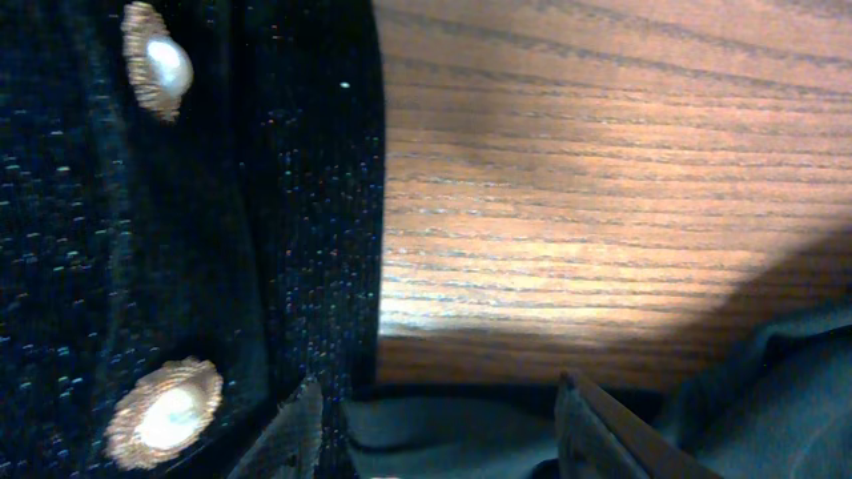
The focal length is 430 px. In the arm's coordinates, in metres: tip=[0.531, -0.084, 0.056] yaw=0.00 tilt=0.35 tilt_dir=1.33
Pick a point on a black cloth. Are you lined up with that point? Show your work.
Black cloth: pixel (191, 228)
Where the gripper would land: (411, 314)
Error right in the image ≈ -0.051 m
Error up in the image ≈ 0.035 m
Image right, in the arm's axes = (cos(yaw), sin(yaw)) = (cos(0.00), sin(0.00)) = (1.000, 0.000)
Image up, in the arm's axes = (-sin(yaw), cos(yaw)) = (0.000, 1.000)
Move = error right * image right + error up * image up = -0.051 * (1.000, 0.000) + 0.035 * (0.000, 1.000) = (-0.051, 0.035) m
Goal = tip + move = (0.531, -0.084) + (-0.051, 0.035) = (0.480, -0.049) m
Length of the move = sqrt((-0.051)^2 + 0.035^2) = 0.062 m
Lined up (within 0.02 m)? 0.062 >= 0.02, so no
